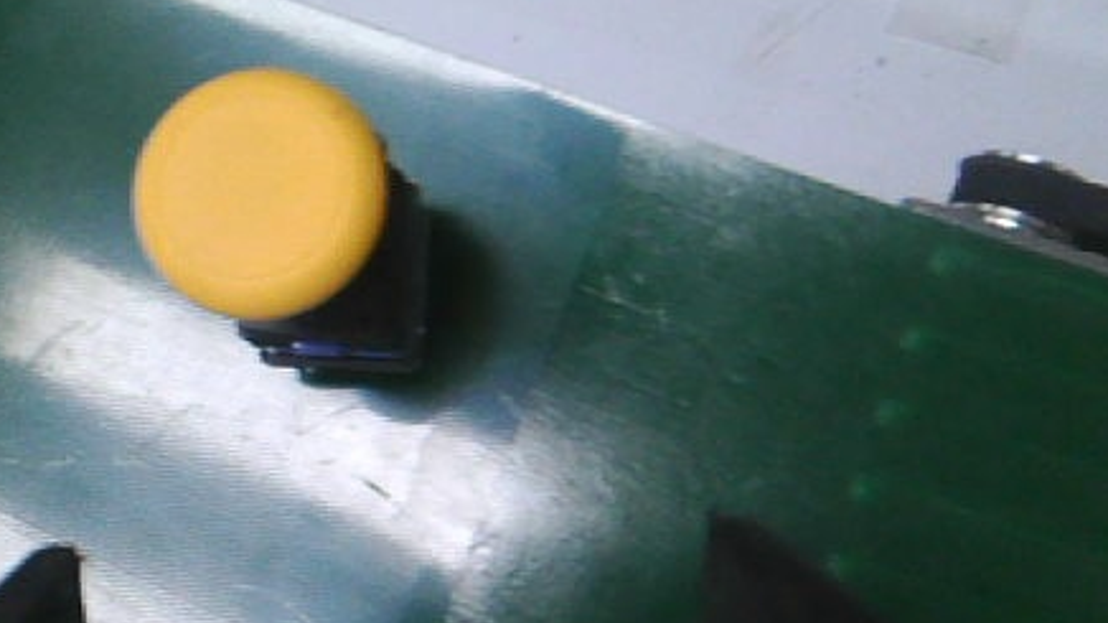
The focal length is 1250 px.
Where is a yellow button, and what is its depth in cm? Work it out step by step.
Position in the image: (257, 189)
Edges: (206, 303), (317, 80)
Size in the image = √((317 − 206)² + (303 − 80)²) = 249 px
True size ≈ 3.4 cm
Distance from the camera = focal length × true size ÷ size in the image = 1250 × 3.4 ÷ 249 = 17.1 cm
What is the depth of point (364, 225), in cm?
16.5
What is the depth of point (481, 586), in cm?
23.8
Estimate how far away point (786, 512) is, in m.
0.23
